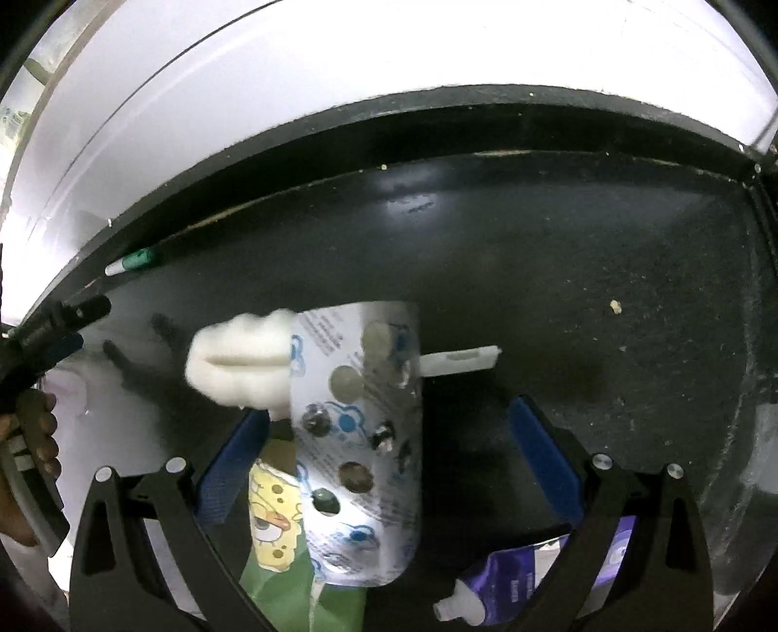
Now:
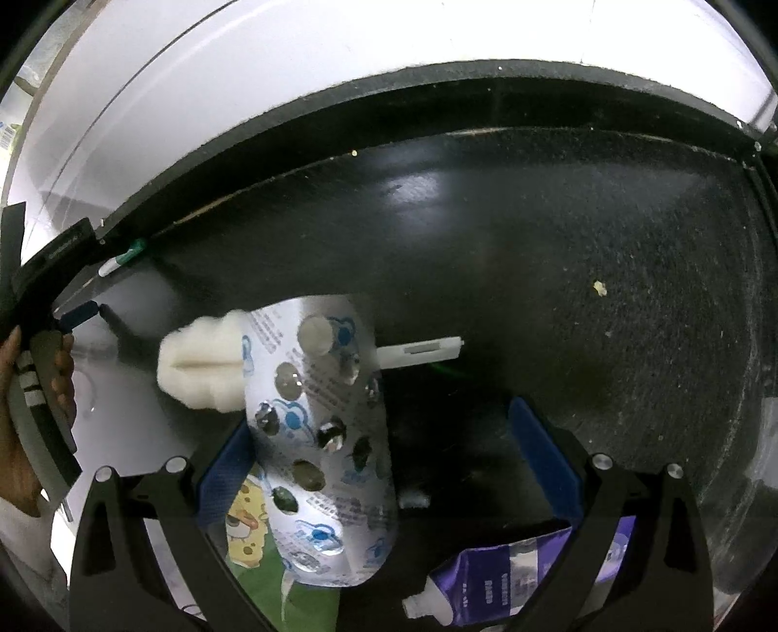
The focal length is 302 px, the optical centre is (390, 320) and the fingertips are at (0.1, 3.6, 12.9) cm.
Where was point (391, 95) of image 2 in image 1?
[428, 113]
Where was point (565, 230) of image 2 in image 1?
[586, 252]
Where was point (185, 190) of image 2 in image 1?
[201, 195]
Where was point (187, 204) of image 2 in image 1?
[204, 209]
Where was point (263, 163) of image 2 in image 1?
[286, 172]
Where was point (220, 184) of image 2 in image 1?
[238, 191]
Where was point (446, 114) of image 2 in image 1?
[477, 135]
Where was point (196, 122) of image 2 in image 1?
[217, 126]
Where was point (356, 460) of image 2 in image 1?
[399, 462]
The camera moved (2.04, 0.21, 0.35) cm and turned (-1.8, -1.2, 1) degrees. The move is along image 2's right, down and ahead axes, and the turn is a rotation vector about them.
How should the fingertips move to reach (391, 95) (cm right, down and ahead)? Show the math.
Same point in image 1: (428, 113)
Lens distortion: too large to triangulate
Depth: about 12.9 cm
Right of the camera: about 0.0 cm
Down from the camera: about -12.1 cm
Offset = (right, down, depth) - fingertips = (0.0, -12.1, 12.9) - (0.1, 3.6, 12.9) = (-0.1, -15.7, 0.0) cm
Between the fingers? no
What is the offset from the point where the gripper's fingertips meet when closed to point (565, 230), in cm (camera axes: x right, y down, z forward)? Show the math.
Same point in image 1: (586, 252)
Lens distortion: too large to triangulate
Depth: about 13.2 cm
Right of the camera: about 9.0 cm
Down from the camera: about -4.7 cm
Offset = (right, down, depth) - fingertips = (9.0, -4.7, 13.2) - (0.1, 3.6, 12.9) = (8.9, -8.3, 0.3) cm
Between the fingers? no
